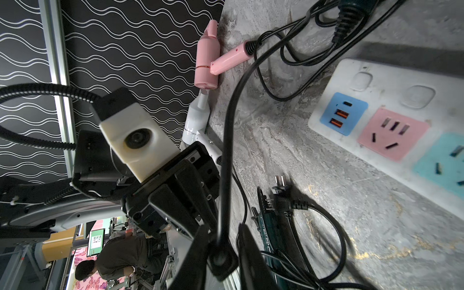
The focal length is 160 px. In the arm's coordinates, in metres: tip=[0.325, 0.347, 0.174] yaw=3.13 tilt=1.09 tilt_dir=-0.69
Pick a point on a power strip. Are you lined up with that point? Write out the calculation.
Power strip: pixel (405, 134)
Going straight down, the gripper lands at: (350, 202)
Offset right in the image ≈ 0.053 m
Offset up in the image ≈ 0.062 m
Image right, in the arm's axes = (cos(yaw), sin(yaw)) = (cos(3.13), sin(3.13)) = (-1.000, 0.012)
Image up, in the arm's axes = (-sin(yaw), cos(yaw)) = (-0.012, -1.000)
Move = offset right · image right + offset up · image up = 0.053 · (-1.000, 0.012) + 0.062 · (-0.012, -1.000) = (-0.054, -0.061) m
New position = tip + move = (0.325, 0.347) + (-0.054, -0.061) = (0.271, 0.286) m
Distance to move = √((-0.054)² + (-0.061)²) = 0.081 m
Lined up (within 0.02 m)? 0.081 ≥ 0.02, so no
